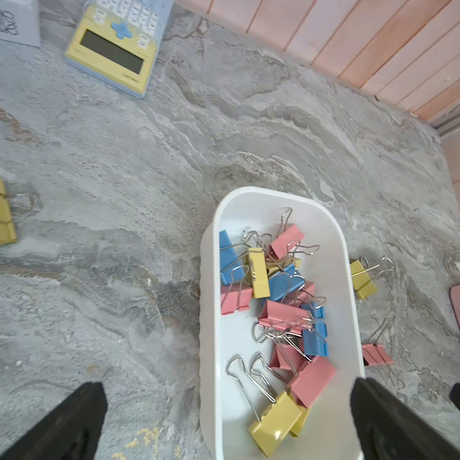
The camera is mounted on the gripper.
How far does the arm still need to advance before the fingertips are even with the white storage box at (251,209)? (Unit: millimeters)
201 mm
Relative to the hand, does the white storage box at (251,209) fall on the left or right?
right
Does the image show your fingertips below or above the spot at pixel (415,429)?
above
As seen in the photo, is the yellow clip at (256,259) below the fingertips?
no
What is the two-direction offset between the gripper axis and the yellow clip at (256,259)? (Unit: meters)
0.030 m to the right, 0.055 m down
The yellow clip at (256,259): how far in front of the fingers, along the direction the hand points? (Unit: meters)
0.177 m
